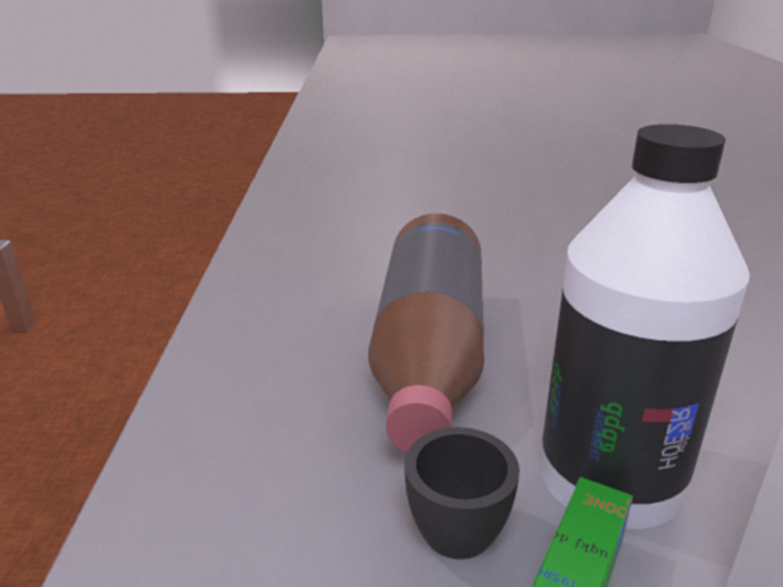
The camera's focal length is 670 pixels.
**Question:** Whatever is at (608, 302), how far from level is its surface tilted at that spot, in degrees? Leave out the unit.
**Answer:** 90

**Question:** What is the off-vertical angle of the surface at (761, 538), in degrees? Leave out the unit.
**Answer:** 0

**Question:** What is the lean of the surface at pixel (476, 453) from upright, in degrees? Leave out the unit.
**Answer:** 4

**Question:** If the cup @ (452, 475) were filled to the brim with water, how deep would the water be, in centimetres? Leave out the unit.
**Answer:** 3.5

